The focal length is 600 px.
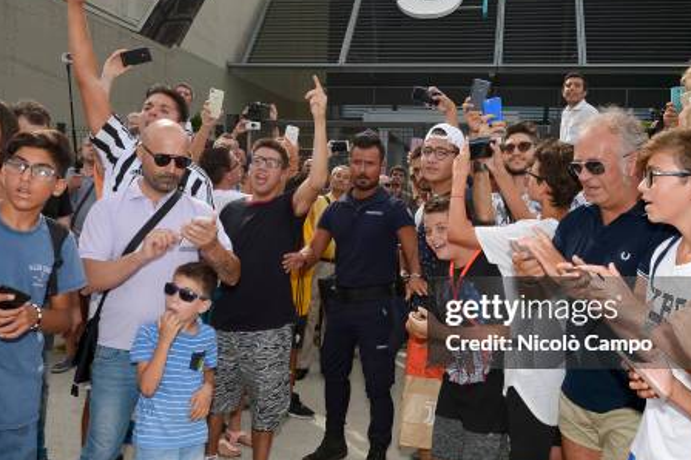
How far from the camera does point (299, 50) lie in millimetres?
19988

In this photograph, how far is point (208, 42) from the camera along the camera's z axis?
17.9m

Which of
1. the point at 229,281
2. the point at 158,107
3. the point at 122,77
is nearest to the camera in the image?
the point at 229,281

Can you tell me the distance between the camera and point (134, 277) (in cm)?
280

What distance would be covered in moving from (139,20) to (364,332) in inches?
520

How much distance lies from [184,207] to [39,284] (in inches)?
28.4

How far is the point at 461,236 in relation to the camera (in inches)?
113

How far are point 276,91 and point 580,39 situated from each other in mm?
10709

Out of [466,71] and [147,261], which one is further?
[466,71]

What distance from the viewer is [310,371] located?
6.43m

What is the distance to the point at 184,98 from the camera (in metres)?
3.98

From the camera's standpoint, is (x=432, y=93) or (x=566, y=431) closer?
(x=566, y=431)

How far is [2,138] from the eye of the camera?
3140 millimetres

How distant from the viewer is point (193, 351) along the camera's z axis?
2.72 metres

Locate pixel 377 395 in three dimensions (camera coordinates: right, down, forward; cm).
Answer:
(22, 115, 418)

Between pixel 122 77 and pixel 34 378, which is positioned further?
pixel 122 77

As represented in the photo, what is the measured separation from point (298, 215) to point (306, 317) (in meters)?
2.10

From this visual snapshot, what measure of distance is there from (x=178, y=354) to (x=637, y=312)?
73.4 inches

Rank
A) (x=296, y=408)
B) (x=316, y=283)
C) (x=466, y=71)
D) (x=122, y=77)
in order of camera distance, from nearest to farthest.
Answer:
(x=296, y=408) → (x=316, y=283) → (x=122, y=77) → (x=466, y=71)

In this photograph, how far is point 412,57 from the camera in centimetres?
1910

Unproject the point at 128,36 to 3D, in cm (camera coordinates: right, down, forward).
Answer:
(-506, -452, 1390)

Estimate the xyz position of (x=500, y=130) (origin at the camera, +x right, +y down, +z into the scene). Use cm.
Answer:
(85, -55, 329)

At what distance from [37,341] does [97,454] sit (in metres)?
0.59
